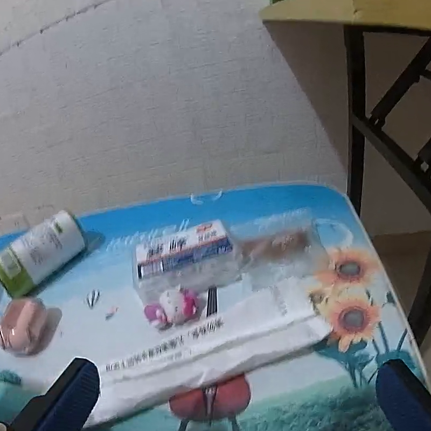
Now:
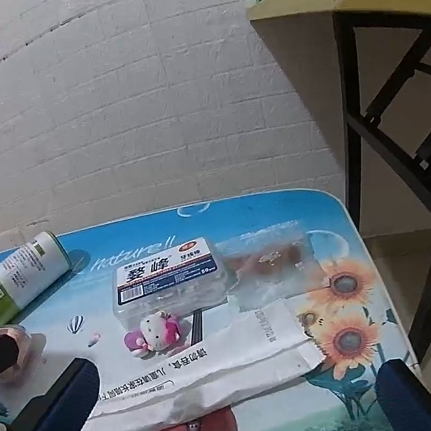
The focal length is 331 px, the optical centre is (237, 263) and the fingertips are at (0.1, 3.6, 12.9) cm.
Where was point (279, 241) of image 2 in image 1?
[289, 227]
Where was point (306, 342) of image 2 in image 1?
[314, 317]
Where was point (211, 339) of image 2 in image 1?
[228, 312]
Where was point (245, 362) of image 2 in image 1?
[259, 333]
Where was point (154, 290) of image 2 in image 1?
[173, 267]
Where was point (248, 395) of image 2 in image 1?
[261, 362]
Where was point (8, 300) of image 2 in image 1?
[25, 275]
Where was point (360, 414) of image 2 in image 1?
[362, 382]
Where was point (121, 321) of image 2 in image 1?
[140, 294]
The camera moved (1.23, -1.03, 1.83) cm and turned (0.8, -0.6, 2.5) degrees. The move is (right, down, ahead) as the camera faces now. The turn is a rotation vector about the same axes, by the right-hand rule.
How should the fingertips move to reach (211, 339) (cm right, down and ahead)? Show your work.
In image 1: (228, 312)
Lens distortion: small
Without the rotation = (228, 312) rotated by (-0.8, 0.6, -2.5) degrees = (234, 317)
Shift in x = 234 - 211 = 23 px
Pixels from centre = 234 - 237 = -3 px
Depth = (focal length * move right - pixels from centre * move ahead) / shift = (331 * 1.23 - (-3) * 1.83) / 23 = (407.13 - (-5.49)) / 23 = 412.62 / 23 = 17.9 cm
Right of the camera = (x - centre x) * depth / focal length = (211 - 237) * 17.9 / 331 = -1.4 cm
Down from the camera = (y - centre y) * depth / focal length = (339 - 263) * 17.9 / 331 = 4.1 cm
Offset = (right, down, depth) - fingertips = (-1.4, 4.1, 17.9) - (0.1, 3.6, 12.9) = (-1.5, 0.5, 5.0) cm
Between the fingers? no
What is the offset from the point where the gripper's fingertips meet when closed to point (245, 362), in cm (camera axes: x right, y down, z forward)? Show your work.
In image 1: (259, 333)
Lens distortion: too large to triangulate
Depth by eye ≈ 16.7 cm
Right of the camera ≈ 0.5 cm
Down from the camera ≈ 5.2 cm
Offset = (right, down, depth) - fingertips = (0.5, 5.2, 16.7) - (0.1, 3.6, 12.9) = (0.4, 1.6, 3.8) cm
Between the fingers? no
